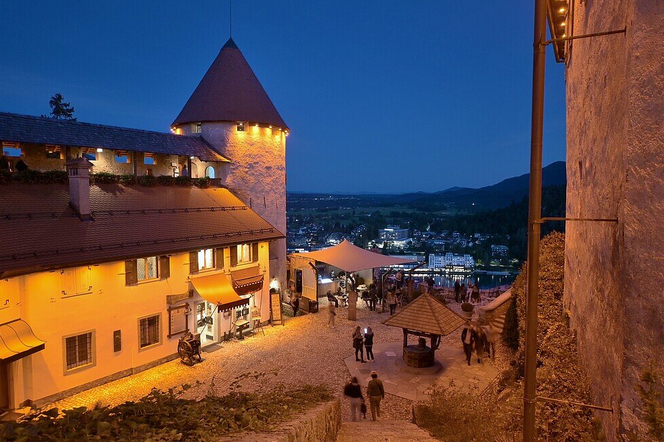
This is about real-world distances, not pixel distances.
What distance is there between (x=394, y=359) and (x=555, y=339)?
8876 mm

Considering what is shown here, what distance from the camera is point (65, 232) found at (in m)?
14.3

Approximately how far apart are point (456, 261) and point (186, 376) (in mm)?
39320

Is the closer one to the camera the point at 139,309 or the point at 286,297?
the point at 139,309

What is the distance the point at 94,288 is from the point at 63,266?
142cm

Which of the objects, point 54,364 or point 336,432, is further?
point 54,364

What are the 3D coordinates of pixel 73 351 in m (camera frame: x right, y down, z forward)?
(-8.55, 4.31, 13.55)

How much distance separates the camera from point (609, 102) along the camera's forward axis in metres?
5.39

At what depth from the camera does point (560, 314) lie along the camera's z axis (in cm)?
972

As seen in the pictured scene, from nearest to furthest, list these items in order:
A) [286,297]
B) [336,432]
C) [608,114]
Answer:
[608,114] → [336,432] → [286,297]

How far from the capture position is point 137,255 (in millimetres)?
15200

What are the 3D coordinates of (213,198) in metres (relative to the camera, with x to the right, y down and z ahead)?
(-6.37, -1.21, 22.02)

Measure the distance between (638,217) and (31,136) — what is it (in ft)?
67.2

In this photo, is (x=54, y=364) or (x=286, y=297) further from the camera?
(x=286, y=297)

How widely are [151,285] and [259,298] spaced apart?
6486 millimetres

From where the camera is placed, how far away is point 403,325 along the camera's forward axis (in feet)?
46.3

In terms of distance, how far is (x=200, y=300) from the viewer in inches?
714

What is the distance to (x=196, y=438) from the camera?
145 inches

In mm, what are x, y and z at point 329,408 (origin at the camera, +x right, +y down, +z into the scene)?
(-46, 3133, 6881)

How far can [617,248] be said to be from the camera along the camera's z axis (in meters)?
4.78

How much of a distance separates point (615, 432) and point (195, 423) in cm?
454

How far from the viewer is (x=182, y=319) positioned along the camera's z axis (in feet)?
56.5

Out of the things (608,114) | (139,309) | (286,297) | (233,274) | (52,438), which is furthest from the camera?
(286,297)
